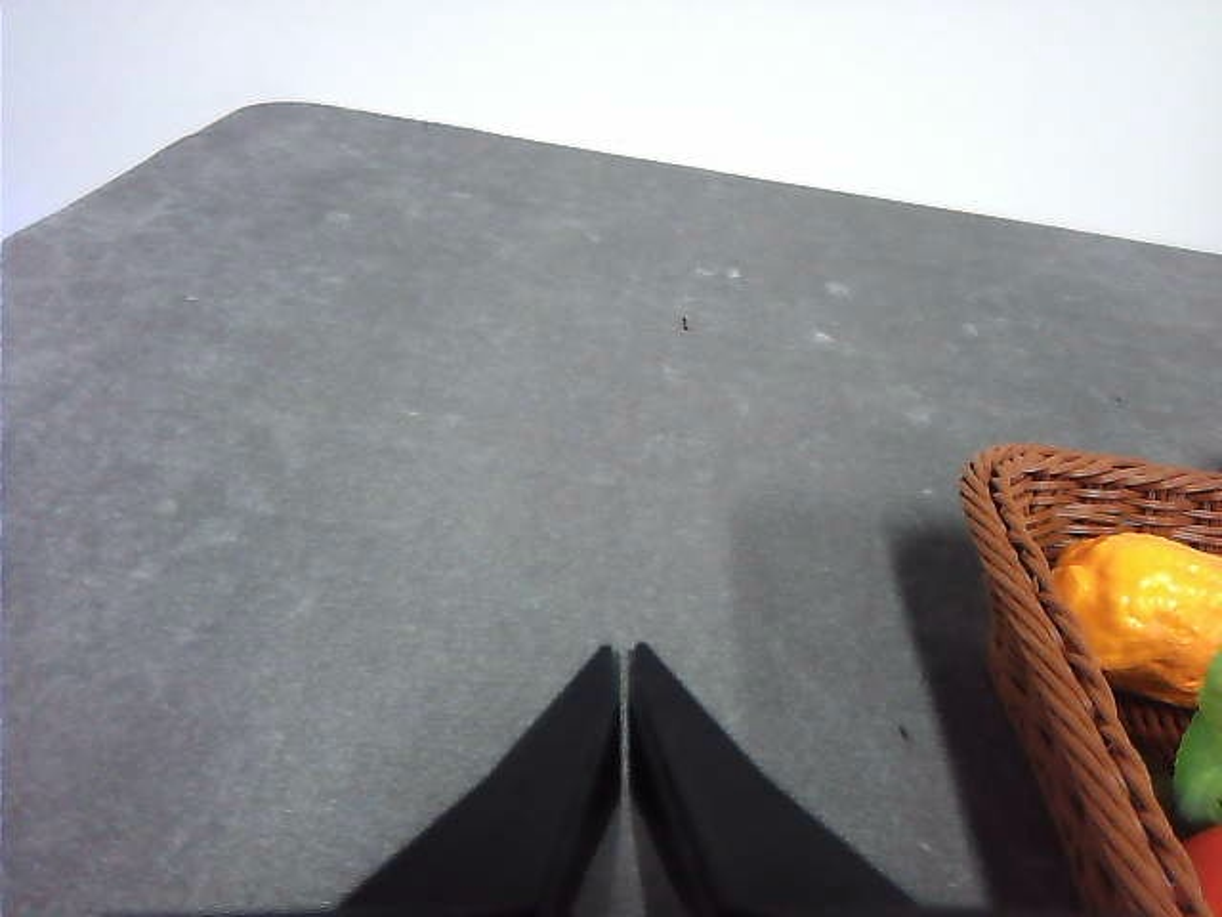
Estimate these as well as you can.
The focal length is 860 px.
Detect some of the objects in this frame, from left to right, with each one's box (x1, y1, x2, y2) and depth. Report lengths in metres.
- brown wicker basket: [960, 445, 1222, 917]; 0.194 m
- yellow bell pepper: [1052, 533, 1222, 707]; 0.250 m

